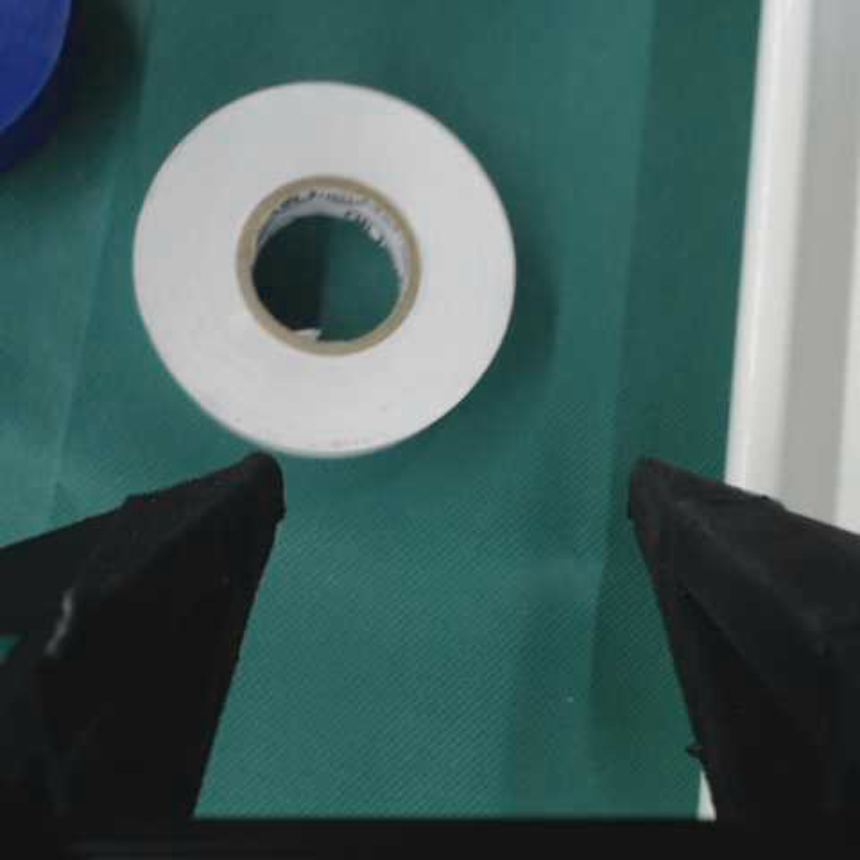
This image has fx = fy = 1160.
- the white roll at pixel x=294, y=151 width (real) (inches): 2.9
